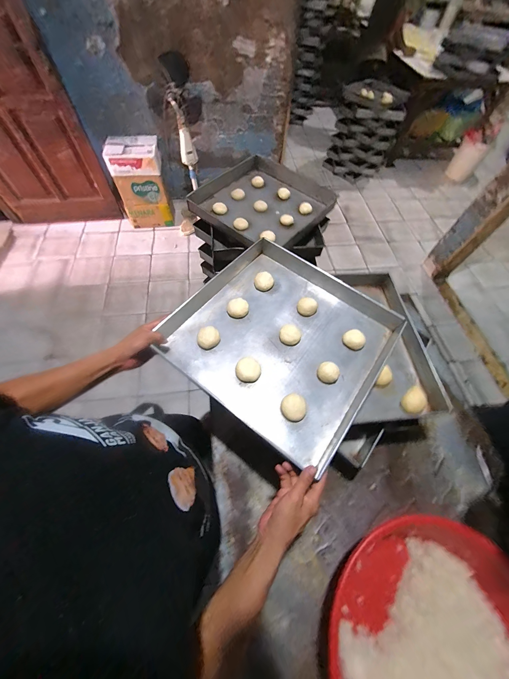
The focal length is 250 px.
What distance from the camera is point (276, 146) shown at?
203.6cm

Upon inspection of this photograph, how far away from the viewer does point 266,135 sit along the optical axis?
1952 mm

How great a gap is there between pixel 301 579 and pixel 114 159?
2378 mm

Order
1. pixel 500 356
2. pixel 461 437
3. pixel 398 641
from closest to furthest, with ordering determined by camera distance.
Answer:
1. pixel 398 641
2. pixel 461 437
3. pixel 500 356

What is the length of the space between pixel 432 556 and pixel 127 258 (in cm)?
241.5

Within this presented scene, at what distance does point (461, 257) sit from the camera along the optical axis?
1913 mm

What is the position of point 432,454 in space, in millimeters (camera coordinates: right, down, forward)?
(512, 330, 705)

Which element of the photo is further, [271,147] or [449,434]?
[271,147]

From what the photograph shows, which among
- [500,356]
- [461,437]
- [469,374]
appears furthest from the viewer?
[500,356]

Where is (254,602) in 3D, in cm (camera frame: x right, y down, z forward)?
(0.0, 37.2, 34.7)

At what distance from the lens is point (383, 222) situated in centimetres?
239.5

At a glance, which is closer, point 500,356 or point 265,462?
point 265,462

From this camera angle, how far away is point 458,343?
178.3 cm

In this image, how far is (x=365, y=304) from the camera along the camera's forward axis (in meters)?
0.69

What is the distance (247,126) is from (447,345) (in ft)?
7.26

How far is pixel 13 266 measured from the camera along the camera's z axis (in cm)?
186.3

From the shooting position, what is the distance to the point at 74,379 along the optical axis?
46.8cm

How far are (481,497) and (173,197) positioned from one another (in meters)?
2.50

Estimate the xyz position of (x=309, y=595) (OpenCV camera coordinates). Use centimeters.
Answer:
(12.5, 58.6, 56.1)

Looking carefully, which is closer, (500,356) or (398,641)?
(398,641)

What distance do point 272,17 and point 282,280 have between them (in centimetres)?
193.6

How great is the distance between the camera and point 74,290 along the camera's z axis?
1778 millimetres

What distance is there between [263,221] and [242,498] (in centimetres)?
101.9
